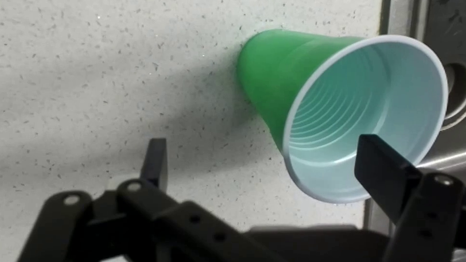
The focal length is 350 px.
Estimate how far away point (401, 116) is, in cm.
20.5
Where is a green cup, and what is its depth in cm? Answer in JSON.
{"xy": [335, 88], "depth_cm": 24.8}
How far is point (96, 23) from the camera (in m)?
0.241
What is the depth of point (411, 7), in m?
0.292
